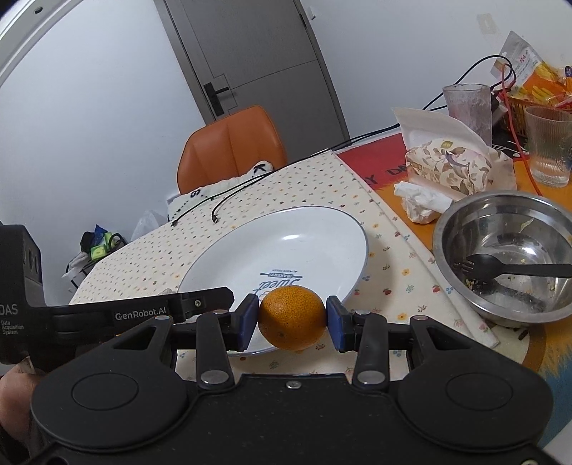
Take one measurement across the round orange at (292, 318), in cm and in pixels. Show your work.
Real size ≈ 3.2 cm
Opposite edges: (292, 285), (292, 350)
Size in pixels = 350 − 285 = 65 px
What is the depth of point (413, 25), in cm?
61.2
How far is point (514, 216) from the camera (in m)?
0.182
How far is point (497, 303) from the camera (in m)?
0.164
